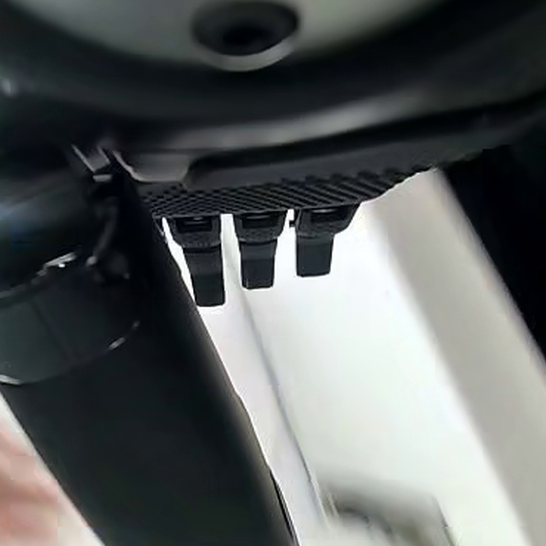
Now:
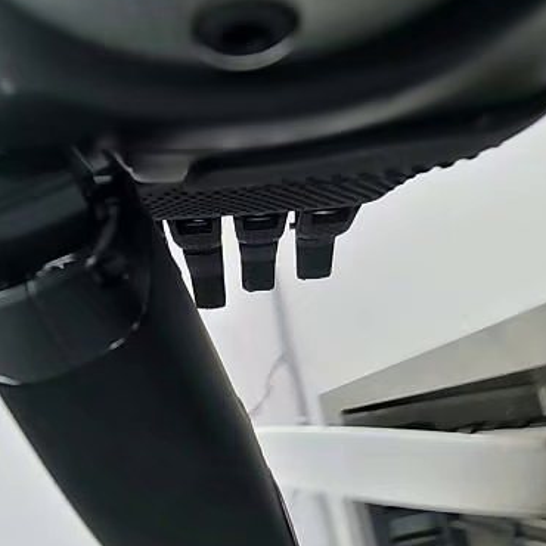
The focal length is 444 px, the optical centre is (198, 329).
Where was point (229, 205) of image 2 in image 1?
on the gripper
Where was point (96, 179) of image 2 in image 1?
on the gripper
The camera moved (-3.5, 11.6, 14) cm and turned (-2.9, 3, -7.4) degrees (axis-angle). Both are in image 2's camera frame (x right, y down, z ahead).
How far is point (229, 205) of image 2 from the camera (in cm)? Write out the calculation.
Match in image 1: it moves with the camera, so can't triangulate
Depth by eye ≈ 8.1 cm
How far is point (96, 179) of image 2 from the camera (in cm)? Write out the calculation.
Match in image 1: it moves with the camera, so can't triangulate
Depth by eye ≈ 6.1 cm
